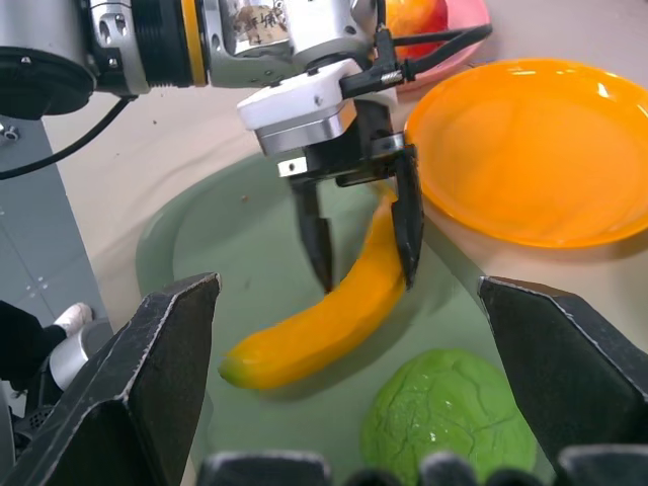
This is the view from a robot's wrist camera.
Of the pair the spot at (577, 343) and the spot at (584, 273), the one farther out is the spot at (584, 273).
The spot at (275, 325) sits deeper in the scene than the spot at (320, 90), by nine centimetres.
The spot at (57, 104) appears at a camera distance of twenty-three centimetres.
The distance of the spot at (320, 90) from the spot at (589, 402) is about fourteen centimetres.
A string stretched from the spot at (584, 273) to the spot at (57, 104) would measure thirty-four centimetres.
